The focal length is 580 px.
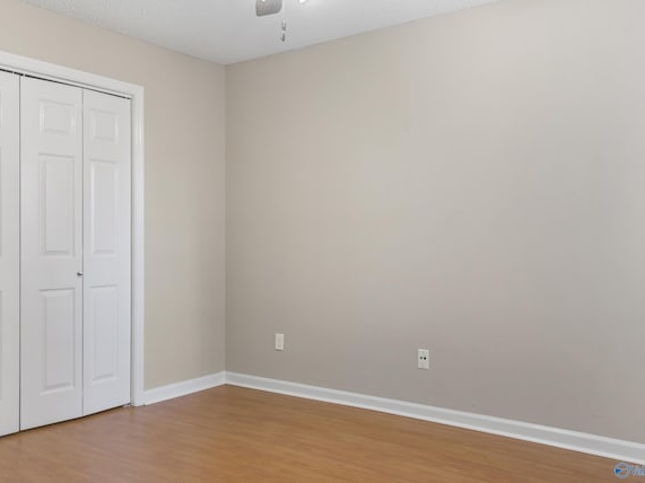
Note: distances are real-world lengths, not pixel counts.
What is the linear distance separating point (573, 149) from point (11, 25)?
3329 mm

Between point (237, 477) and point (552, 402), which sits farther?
point (552, 402)

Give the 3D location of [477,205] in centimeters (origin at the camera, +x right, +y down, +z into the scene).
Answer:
(96, -22, 359)

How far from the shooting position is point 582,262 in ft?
10.7

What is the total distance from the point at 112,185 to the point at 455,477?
2828 millimetres

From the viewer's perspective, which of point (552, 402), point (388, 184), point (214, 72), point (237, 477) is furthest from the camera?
point (214, 72)

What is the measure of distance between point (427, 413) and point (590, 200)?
1657mm

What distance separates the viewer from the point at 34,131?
3481 mm

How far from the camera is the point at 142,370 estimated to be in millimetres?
4085

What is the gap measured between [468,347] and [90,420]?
2.46 m

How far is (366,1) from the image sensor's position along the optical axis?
349cm

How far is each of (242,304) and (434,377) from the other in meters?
1.71

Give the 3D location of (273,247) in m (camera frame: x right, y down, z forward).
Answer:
(-0.38, 0.05, 4.51)

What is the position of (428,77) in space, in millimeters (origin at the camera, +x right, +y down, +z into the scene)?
(690, -1070, 3770)

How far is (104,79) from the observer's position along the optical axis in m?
3.85

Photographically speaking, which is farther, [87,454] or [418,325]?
[418,325]

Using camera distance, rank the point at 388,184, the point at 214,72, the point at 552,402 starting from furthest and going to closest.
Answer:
the point at 214,72 → the point at 388,184 → the point at 552,402

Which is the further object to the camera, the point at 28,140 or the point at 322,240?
the point at 322,240

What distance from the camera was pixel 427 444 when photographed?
10.9ft

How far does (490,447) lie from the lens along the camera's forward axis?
327 centimetres

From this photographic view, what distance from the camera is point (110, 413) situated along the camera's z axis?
3853 millimetres

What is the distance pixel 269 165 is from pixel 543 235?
2148 mm

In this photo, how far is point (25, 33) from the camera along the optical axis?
11.2 ft
